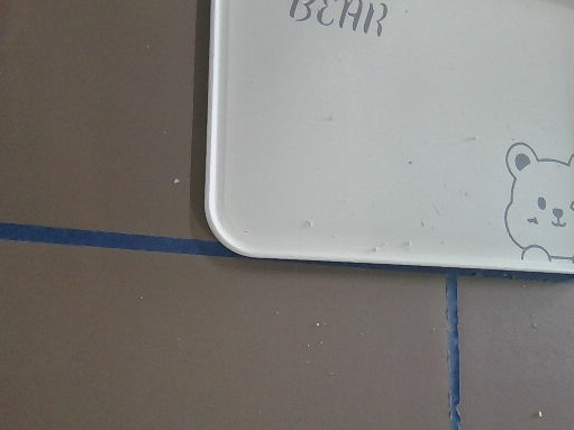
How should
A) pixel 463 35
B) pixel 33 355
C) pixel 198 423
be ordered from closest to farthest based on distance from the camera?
pixel 33 355 → pixel 198 423 → pixel 463 35

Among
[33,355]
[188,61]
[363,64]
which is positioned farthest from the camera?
[363,64]

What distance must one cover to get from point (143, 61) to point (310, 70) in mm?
121

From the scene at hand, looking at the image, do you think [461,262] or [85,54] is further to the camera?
[461,262]

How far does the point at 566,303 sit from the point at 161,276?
0.335m

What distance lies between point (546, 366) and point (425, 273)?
0.132 m

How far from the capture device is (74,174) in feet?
1.035

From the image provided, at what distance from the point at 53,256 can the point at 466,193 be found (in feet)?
1.009

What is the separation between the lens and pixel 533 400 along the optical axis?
1.341 ft

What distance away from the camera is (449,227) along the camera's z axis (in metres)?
0.410

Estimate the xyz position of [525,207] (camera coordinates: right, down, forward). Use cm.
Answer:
(19.8, -0.6, 44.2)

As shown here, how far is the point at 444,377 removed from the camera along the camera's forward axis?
0.383 meters

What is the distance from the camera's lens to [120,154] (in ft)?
1.077

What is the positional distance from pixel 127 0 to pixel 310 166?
16.6cm

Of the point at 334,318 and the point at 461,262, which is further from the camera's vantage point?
the point at 461,262

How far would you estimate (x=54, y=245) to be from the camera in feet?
0.995

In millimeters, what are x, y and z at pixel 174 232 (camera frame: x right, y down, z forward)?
(-72, 11, 331)

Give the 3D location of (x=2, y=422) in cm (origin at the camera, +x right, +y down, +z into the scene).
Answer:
(-15.5, 11.4, 27.5)

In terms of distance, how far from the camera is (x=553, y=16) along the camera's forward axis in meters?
0.499

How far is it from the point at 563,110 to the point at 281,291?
0.318 metres

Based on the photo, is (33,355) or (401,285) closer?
(33,355)

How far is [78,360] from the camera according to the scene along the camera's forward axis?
0.295 metres

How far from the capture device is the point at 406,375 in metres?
0.372
